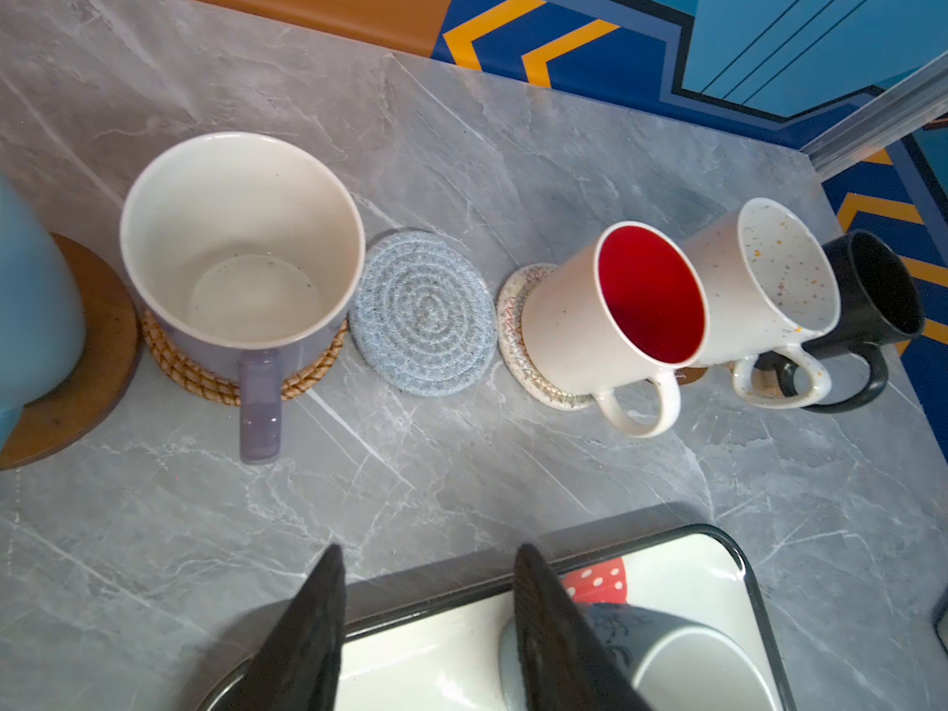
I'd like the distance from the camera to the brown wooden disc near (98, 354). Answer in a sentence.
The depth is 7.9 in.

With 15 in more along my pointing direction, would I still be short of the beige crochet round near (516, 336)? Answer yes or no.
no

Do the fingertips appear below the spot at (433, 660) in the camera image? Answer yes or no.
No.

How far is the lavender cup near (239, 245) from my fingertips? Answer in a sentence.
That's about 7.7 in.

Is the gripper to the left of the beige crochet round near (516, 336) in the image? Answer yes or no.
yes

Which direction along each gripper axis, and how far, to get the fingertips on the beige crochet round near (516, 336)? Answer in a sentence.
Go 2.5 in right, 1.8 in down and 7.9 in forward.

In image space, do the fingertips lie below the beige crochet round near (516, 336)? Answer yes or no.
Yes.

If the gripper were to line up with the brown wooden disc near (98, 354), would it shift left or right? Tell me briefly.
Left, judging by the image.

